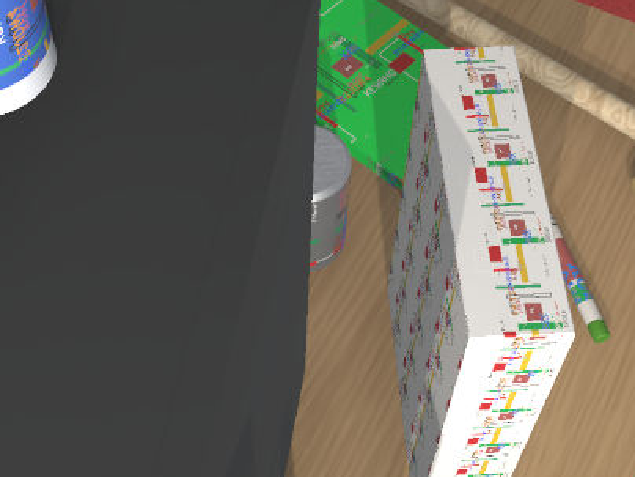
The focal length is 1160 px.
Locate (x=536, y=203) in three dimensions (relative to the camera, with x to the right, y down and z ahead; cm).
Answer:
(12.0, -1.9, 64.1)

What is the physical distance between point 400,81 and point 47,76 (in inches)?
22.94

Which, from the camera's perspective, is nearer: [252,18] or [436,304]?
[252,18]

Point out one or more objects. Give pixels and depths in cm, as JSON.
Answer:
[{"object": "hammer", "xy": [566, 84], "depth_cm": 103.1}, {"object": "marker", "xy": [580, 290], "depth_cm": 93.0}]

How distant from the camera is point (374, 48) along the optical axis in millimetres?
1057

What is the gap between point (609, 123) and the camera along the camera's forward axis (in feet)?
3.364

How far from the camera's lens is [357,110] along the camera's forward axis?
1017 mm

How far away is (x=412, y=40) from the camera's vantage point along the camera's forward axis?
1.063 m

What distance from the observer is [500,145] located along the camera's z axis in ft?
2.169

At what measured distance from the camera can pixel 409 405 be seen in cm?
83.9

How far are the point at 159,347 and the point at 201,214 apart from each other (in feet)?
0.196

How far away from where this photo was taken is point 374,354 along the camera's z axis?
2.986 feet

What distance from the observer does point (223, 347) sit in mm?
428

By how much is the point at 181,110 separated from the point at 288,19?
68mm

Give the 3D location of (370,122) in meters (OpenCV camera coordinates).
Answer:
(0.046, -0.101, 1.011)

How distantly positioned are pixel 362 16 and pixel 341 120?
0.124 m
